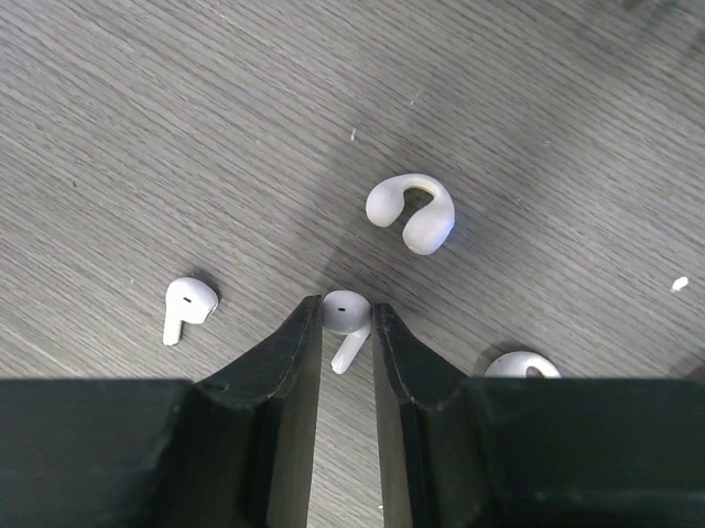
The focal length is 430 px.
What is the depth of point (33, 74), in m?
0.154
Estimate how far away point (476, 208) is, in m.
0.139
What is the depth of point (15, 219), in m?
0.169
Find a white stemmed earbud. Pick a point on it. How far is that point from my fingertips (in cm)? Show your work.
Where the fingertips would meet: at (346, 315), depth ≈ 14.9 cm
White stemmed earbud: at (192, 299), depth ≈ 15.1 cm
Ahead = object depth - fingertip depth = 15.1 - 14.9 = 0.2 cm
Right of the fingertips ≈ -5.4 cm
Down from the fingertips ≈ -0.5 cm
Distance = √(ahead² + right² + down²) = √(0.2² + (-5.4)² + (-0.5)²) = 5.4 cm
